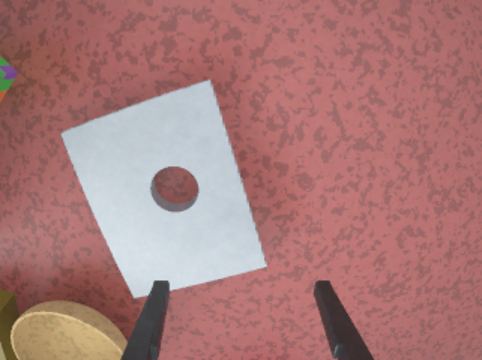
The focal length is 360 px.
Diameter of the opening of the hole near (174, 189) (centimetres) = 2.2
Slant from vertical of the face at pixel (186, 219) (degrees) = 89
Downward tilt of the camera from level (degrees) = 72
